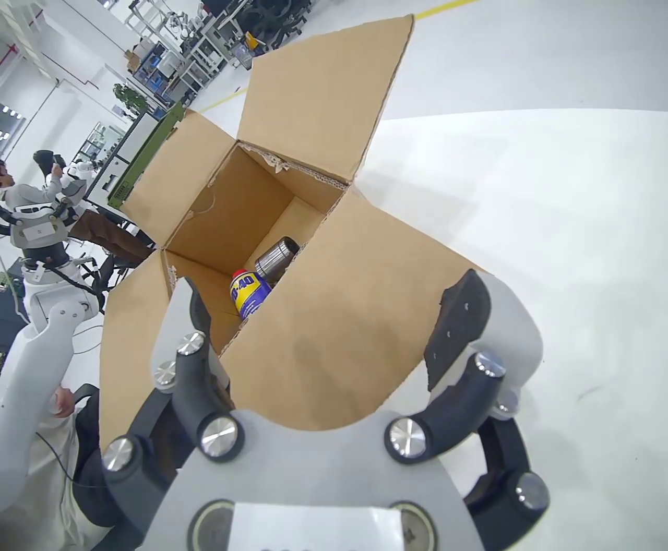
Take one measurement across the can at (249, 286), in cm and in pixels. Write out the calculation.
Physical size ≈ 5.5 cm
Opposite edges: (234, 302), (259, 277)
Size in pixels = √((259 - 234)² + (302 - 277)²) = 35 px
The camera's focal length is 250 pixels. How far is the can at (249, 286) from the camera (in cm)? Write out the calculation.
Distance from the camera = focal length · physical size / size in pixels = 250 · 5.5 / 35 = 39.3 cm
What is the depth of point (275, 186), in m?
0.48
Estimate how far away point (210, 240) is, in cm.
45.7
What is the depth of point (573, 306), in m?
0.20
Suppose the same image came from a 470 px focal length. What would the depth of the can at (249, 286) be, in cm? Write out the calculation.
Distance from the camera = focal length · physical size / size in pixels = 470 · 5.5 / 35 = 73.9 cm
